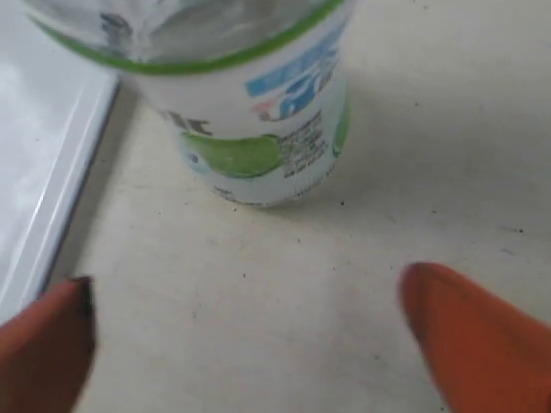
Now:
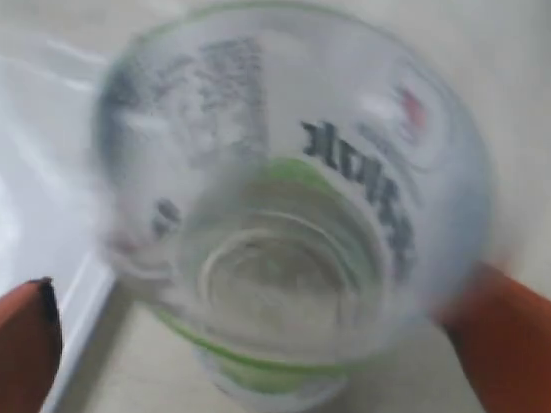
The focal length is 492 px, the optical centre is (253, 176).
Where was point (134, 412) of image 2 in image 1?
[141, 213]
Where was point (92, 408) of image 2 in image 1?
[104, 213]
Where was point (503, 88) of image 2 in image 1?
out of view
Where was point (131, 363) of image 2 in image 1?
[133, 174]
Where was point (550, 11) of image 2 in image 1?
out of view
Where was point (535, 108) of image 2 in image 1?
out of view
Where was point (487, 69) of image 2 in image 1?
out of view
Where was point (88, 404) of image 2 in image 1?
[100, 210]
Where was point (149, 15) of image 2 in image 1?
out of view
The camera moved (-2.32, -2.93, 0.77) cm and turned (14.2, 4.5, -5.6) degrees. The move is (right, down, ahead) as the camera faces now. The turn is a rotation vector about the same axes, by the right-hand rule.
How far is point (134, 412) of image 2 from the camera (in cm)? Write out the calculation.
In image 1: (141, 213)
Lens distortion: small
Corrected for the turn = (141, 213) rotated by (-14.2, -4.5, 5.6) degrees = (83, 329)
Disparity in y = 329 - 412 = -83 px
Pixels from centre = 329 - 176 = 153 px
Depth = (focal length * move down - pixels from centre * move ahead) / disparity = (492 * (-2.93) - 153 * 0.77) / (-83) = (-1441.56 - 117.81) / (-83) = -1559.37 / (-83) = 18.8 cm
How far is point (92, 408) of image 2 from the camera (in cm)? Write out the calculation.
In image 1: (104, 213)
Lens distortion: small
Corrected for the turn = (104, 213) rotated by (-14.2, -4.5, 5.6) degrees = (43, 325)
Disparity in y = 325 - 408 = -83 px
Pixels from centre = 325 - 176 = 149 px
Depth = (focal length * move down - pixels from centre * move ahead) / disparity = (492 * (-2.93) - 149 * 0.77) / (-83) = (-1441.56 - 114.73) / (-83) = -1556.29 / (-83) = 18.8 cm
